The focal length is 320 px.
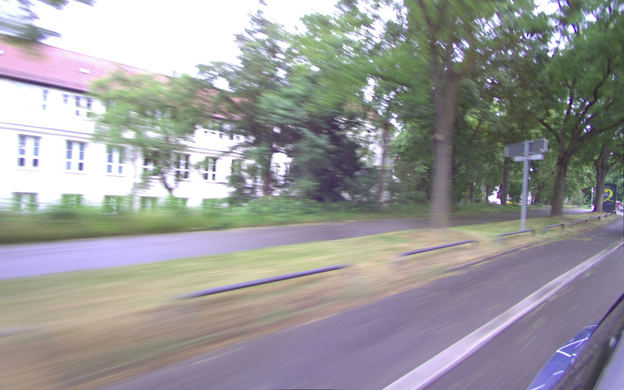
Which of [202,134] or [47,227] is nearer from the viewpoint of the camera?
[47,227]

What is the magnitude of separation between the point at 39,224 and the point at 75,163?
2317cm

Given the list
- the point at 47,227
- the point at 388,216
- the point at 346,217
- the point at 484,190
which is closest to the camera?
the point at 47,227

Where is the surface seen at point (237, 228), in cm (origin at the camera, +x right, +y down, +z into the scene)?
(-196, 101, 896)

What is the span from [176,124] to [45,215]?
13427mm

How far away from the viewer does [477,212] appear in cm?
1932

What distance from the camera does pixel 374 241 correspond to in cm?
718

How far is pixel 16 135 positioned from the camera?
23539mm

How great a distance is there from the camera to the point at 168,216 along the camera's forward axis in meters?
8.24

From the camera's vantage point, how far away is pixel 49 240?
6553mm

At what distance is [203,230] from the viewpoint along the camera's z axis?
339 inches

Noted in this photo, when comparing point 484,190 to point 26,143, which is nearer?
point 26,143

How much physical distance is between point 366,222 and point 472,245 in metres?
4.55

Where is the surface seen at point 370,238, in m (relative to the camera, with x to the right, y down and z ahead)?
(1.49, 1.07, 7.59)

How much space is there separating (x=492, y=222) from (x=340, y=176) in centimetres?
652

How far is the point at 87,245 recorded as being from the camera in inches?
246

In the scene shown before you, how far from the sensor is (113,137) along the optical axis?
17.4 m

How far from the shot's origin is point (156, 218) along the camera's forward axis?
809 cm

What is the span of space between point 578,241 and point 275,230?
9055 mm

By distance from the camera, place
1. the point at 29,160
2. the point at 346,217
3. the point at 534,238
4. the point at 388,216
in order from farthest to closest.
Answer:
the point at 29,160 > the point at 388,216 > the point at 346,217 > the point at 534,238

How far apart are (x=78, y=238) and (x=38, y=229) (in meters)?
0.70

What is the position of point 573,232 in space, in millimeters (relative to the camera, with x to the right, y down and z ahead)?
(9475, 1406, 11507)
